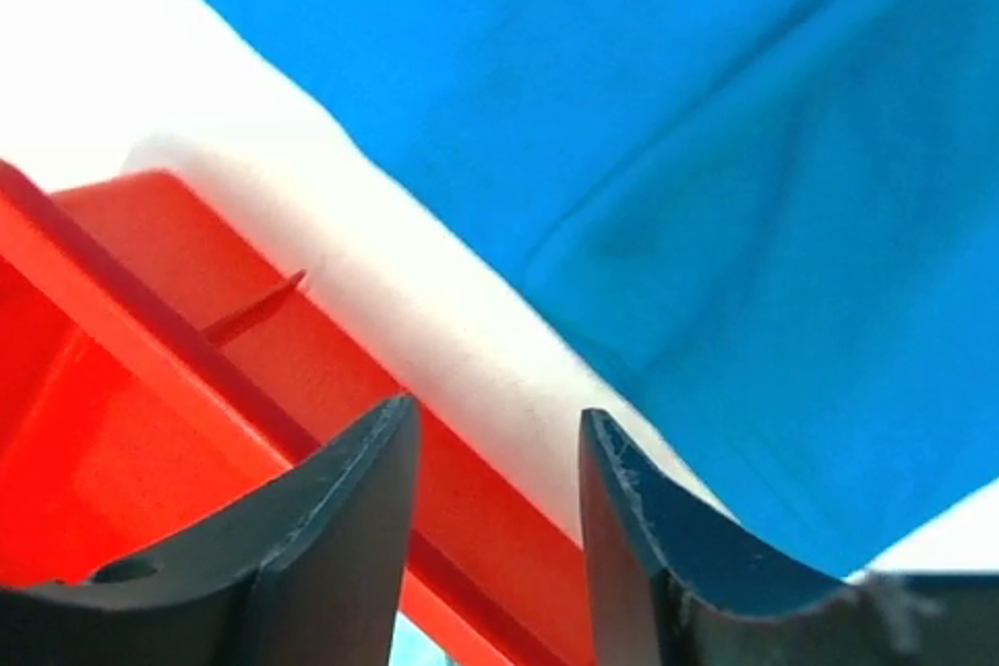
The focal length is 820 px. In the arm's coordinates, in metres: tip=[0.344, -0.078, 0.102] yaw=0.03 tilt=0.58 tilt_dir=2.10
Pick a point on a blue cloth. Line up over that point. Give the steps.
Blue cloth: at (803, 108)
Spot straight below the gripper: (600, 282)
Offset right in the image ≈ 0.047 m
Offset up in the image ≈ 0.049 m
Image right, in the arm's axes = (cos(yaw), sin(yaw)) = (cos(0.03), sin(0.03)) = (1.000, 0.030)
Image up, in the arm's axes = (-sin(yaw), cos(yaw)) = (-0.030, 1.000)
Move = offset right × image right + offset up × image up = 0.047 × (1.000, 0.030) + 0.049 × (-0.030, 1.000) = (0.046, 0.050) m
Goal = tip + move = (0.344, -0.078) + (0.046, 0.050) = (0.390, -0.028) m
Distance to move = √(0.046² + 0.050²) = 0.068 m
Lined up to begin with (within 0.02 m)? 0.068 ≥ 0.02, so no
